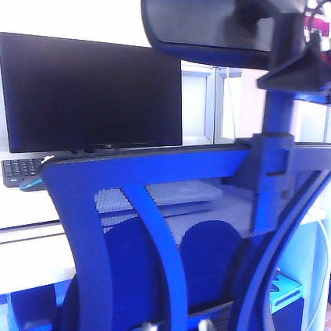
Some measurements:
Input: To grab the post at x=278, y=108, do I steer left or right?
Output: right
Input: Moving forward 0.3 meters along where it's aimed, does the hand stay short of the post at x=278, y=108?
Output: yes
